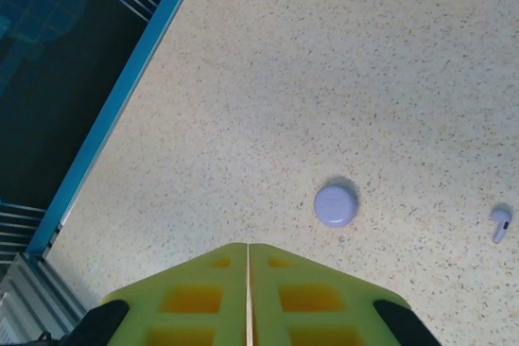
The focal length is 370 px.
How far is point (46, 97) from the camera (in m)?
0.65
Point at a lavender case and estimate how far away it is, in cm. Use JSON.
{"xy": [335, 205], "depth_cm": 42.2}
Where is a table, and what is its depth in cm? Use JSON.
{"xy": [364, 34], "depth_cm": 50.0}
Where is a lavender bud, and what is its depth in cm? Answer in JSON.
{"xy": [500, 223], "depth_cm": 34.8}
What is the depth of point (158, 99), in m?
0.66
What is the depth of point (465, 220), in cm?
37.2
